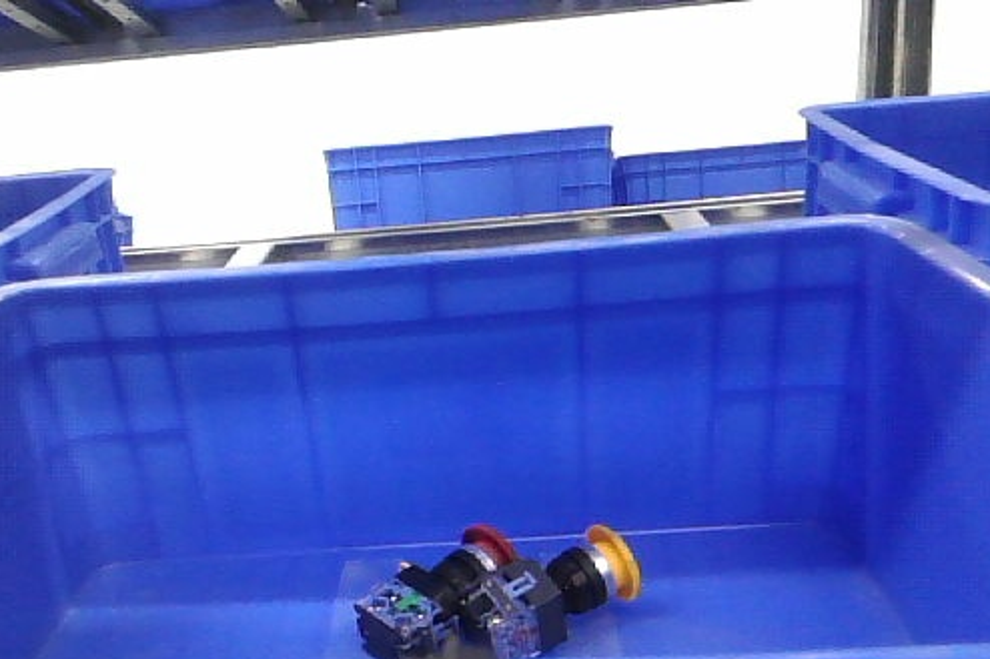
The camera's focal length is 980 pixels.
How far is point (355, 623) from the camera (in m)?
0.479
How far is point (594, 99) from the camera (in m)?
2.055
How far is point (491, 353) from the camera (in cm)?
48.4
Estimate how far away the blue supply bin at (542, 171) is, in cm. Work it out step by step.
Actual size ~ 42.0 cm
Opposite edges: (330, 190), (610, 165)
Apparent size = sqrt((610 - 330)**2 + (190 - 165)**2) = 281 px
Distance = focal length * actual size / apparent size = 980 * 42.0 / 281 = 146.5 cm
